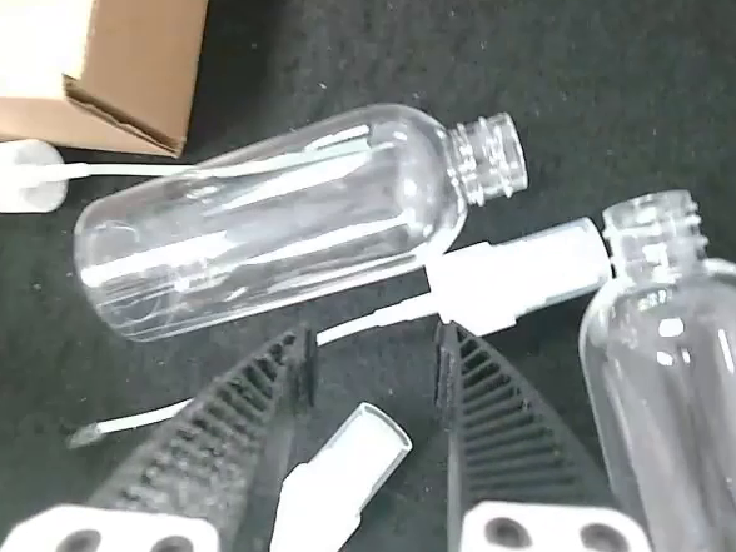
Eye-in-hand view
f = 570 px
Prompt: Quick one: the spot at pixel column 701, row 418 nearer the lens than the spot at pixel column 472, row 105? Answer yes or no.
Response: yes

Prompt: Quick one: the spot at pixel column 162, row 155 nearer the lens than the side bottle located at column 667, row 351? Answer yes or no.
Response: no

Prompt: Quick one: the spot at pixel column 714, row 470 nearer the lens than the spot at pixel column 408, row 466? Answer yes or no.
Response: yes

